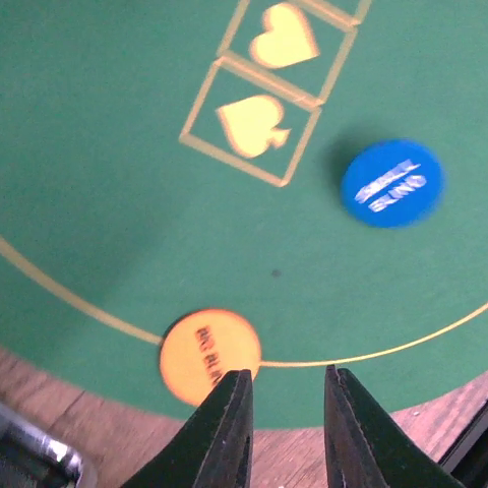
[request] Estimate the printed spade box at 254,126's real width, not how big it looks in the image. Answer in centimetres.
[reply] In reality, the printed spade box at 254,126 is 5.8 centimetres wide.
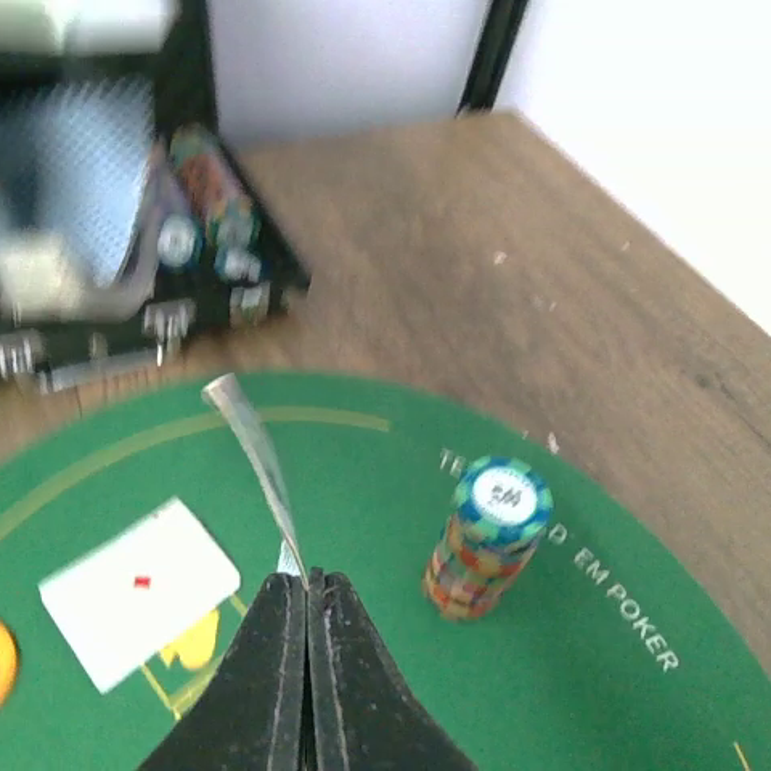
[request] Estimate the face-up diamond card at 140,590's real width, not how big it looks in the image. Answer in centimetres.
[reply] In reality, the face-up diamond card at 140,590 is 8.6 centimetres wide.
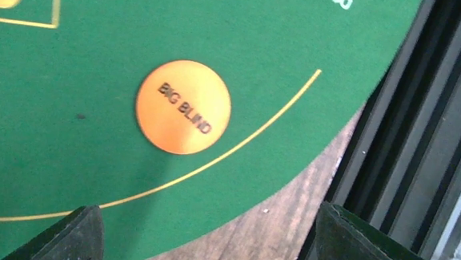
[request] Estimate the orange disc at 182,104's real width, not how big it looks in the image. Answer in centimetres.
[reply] In reality, the orange disc at 182,104 is 4.9 centimetres wide.
